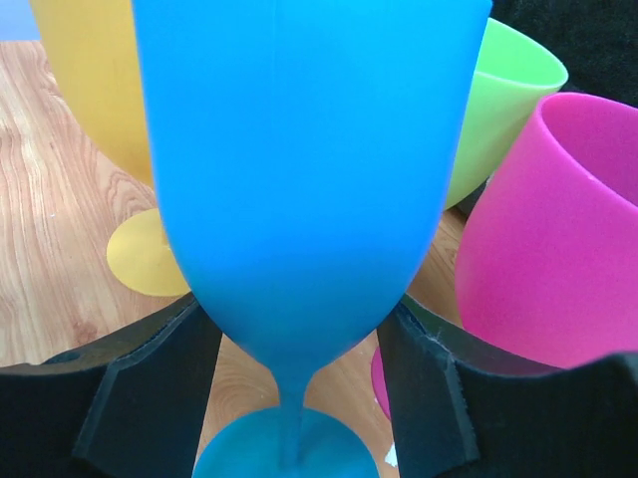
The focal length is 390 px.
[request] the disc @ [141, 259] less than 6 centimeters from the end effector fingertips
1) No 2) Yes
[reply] 1)
